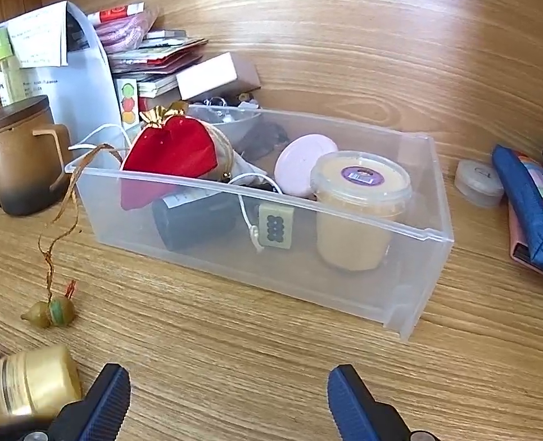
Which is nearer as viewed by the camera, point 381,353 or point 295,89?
point 381,353

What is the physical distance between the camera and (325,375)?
0.17m

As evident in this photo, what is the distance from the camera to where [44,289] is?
0.22 metres

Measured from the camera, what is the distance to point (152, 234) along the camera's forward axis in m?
0.23

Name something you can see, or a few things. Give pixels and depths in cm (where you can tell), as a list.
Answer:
- clear plastic bin (401,270)
- red pouch (171,151): 25.6 cm

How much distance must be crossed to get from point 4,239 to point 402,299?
35.2cm

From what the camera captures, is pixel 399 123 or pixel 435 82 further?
pixel 399 123

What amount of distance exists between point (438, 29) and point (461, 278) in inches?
10.81

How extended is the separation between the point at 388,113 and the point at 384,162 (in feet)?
0.61

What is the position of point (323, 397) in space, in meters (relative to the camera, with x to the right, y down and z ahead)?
(0.029, 0.091, 0.163)

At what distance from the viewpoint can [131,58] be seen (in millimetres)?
325

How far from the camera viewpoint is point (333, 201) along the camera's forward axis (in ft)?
0.69

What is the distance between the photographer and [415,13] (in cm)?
31.8

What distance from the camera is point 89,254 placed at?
0.26 metres

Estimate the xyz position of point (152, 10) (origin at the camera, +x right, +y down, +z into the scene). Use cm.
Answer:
(-13.4, -26.8, 35.8)

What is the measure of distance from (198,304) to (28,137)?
23.9cm

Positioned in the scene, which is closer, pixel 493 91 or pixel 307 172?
pixel 307 172

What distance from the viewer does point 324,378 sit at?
17.3 cm
